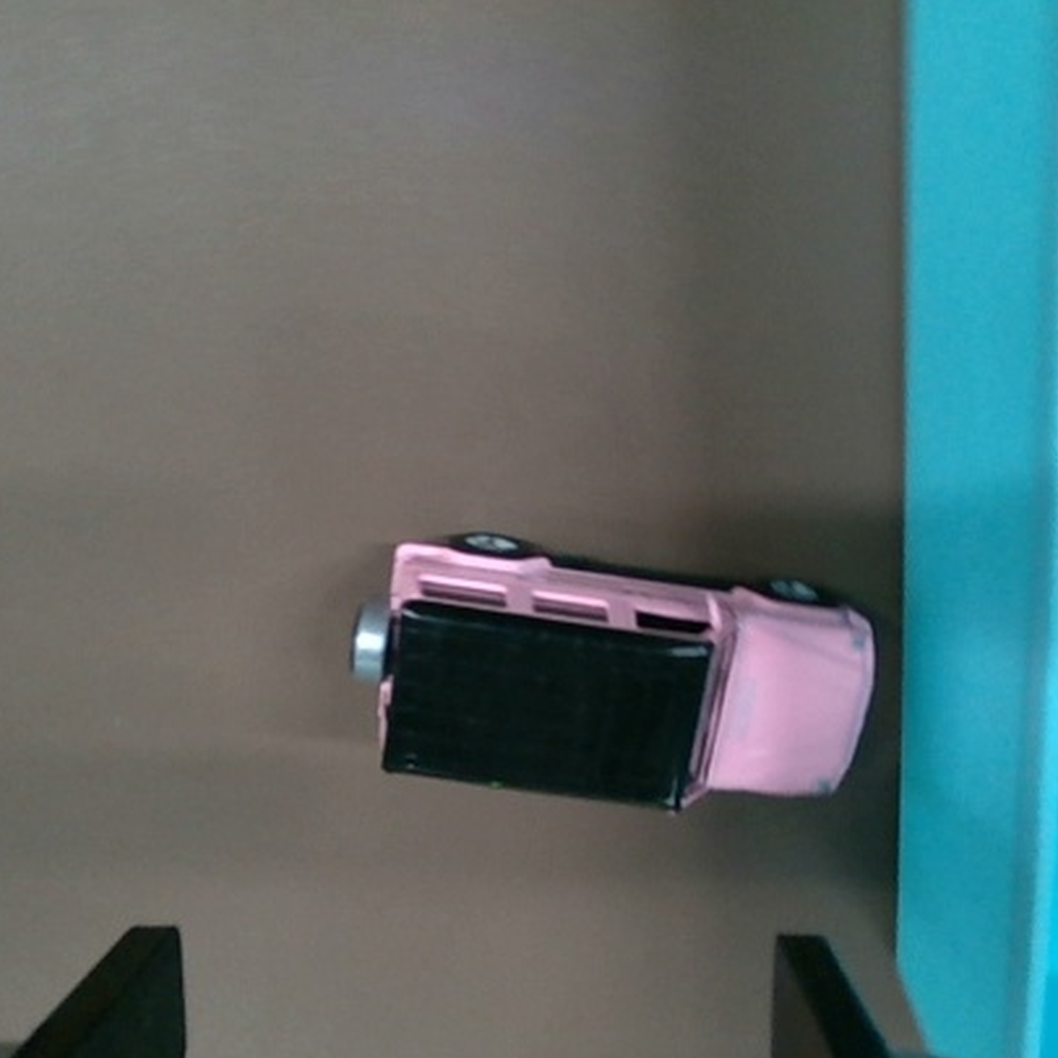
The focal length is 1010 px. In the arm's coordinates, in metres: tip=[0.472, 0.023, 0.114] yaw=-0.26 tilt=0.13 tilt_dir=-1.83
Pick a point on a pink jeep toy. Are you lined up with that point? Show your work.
Pink jeep toy: pixel (532, 671)
Going straight down, the gripper lands at: (503, 760)
Error right in the image ≈ 0.008 m
Error up in the image ≈ 0.022 m
Image right, in the arm's axes = (cos(yaw), sin(yaw)) = (cos(-0.26), sin(-0.26)) = (0.966, -0.257)
Image up, in the arm's axes = (-sin(yaw), cos(yaw)) = (0.257, 0.966)
Move = error right × image right + error up × image up = 0.008 × (0.966, -0.257) + 0.022 × (0.257, 0.966) = (0.013, 0.019) m
Target = tip + move = (0.472, 0.023) + (0.013, 0.019) = (0.485, 0.042) m
Distance to move = √(0.013² + 0.019²) = 0.023 m
Lined up (within 0.02 m)? 0.023 ≥ 0.02, so no
